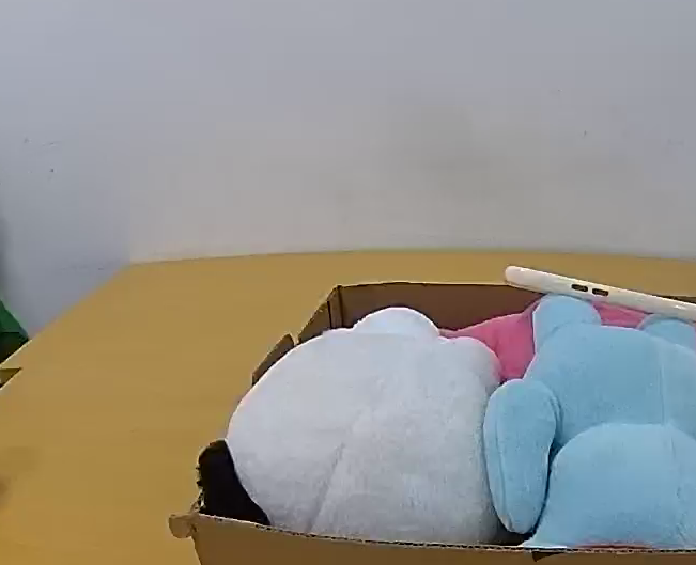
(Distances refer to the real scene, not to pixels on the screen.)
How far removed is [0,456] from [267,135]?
2.006 feet

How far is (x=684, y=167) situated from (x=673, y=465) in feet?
2.432

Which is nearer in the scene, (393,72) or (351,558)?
(351,558)

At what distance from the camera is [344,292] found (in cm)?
59.9

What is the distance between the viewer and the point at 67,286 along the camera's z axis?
3.757 ft

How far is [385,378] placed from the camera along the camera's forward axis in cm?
32.5

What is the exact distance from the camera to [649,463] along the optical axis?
282 mm

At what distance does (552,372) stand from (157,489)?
1.012 ft

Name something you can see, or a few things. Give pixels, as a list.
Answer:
- pink plush [497, 334]

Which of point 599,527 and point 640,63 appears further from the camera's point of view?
point 640,63

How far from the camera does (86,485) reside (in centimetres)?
48.8

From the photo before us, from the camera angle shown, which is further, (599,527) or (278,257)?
(278,257)

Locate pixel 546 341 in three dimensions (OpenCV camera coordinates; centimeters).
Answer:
(11.3, 3.3, 36.3)

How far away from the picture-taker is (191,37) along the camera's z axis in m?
0.965

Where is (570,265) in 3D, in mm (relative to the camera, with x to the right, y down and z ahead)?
(311, -30, 897)

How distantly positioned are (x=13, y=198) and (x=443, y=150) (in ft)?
2.534

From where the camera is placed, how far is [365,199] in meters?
0.999

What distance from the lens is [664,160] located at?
888 mm
